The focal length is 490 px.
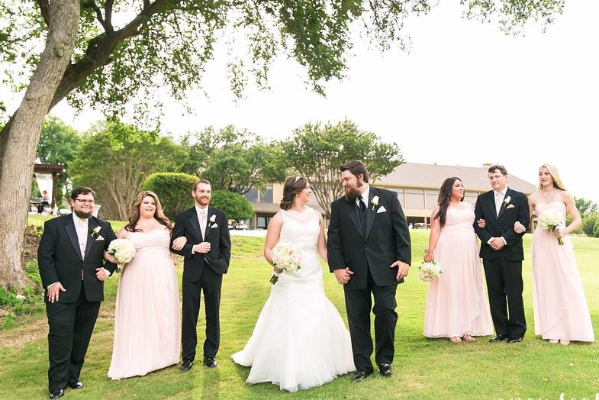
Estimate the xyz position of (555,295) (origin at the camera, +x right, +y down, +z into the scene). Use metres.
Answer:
(3.69, 1.38, 7.03)

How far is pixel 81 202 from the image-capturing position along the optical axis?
598 centimetres

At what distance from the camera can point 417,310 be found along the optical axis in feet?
34.6

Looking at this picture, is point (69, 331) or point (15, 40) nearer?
point (69, 331)

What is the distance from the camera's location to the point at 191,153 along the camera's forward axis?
48.1 meters

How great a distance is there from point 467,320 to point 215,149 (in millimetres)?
42950

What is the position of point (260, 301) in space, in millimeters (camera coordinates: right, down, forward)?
(-948, 2490, 12144)

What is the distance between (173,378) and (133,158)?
133ft

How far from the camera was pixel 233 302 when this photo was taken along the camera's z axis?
12.0 m

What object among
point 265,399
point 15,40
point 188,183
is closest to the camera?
point 265,399

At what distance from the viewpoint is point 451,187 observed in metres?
7.57

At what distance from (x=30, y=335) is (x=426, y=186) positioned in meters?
60.0

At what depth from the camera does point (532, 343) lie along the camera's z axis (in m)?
6.95

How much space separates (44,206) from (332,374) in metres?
36.2

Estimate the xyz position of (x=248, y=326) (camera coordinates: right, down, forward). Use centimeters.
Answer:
(-95, 236, 930)

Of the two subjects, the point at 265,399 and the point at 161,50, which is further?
the point at 161,50

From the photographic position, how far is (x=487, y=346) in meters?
6.94

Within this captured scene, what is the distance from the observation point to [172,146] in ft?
147

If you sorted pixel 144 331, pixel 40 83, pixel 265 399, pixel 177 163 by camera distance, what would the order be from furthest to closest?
pixel 177 163, pixel 40 83, pixel 144 331, pixel 265 399

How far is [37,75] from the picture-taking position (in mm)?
10352

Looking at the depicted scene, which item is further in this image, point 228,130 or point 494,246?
point 228,130

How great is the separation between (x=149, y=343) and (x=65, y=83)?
8.73 metres

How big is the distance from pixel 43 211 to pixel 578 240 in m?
39.8
